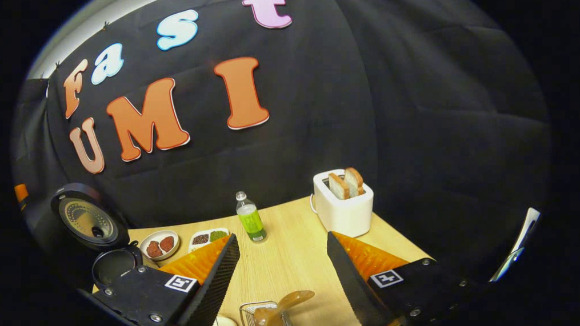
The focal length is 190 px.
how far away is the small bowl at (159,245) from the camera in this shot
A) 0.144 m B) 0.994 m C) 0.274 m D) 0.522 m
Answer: D)
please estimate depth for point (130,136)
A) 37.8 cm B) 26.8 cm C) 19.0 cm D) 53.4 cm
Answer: D)
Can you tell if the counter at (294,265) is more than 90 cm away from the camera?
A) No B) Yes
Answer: A)
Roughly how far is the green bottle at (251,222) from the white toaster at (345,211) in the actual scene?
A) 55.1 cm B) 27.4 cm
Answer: B)
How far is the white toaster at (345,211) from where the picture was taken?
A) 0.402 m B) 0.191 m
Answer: A)
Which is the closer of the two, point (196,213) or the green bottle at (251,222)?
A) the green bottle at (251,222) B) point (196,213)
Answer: A)
